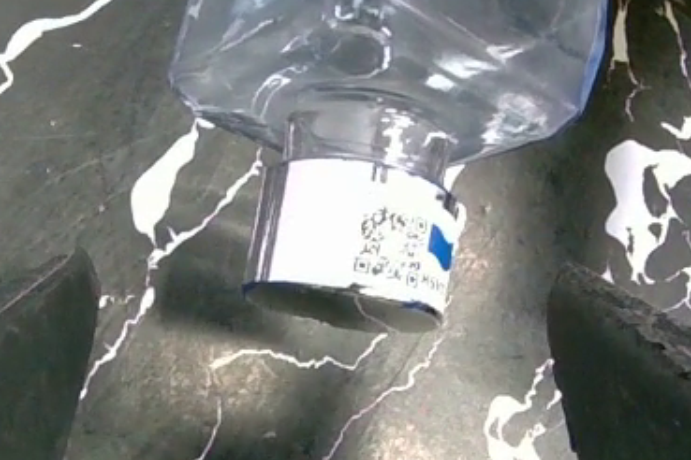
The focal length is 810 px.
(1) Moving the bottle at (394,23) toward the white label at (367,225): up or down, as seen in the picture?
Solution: Down
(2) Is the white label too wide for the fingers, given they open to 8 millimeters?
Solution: Yes
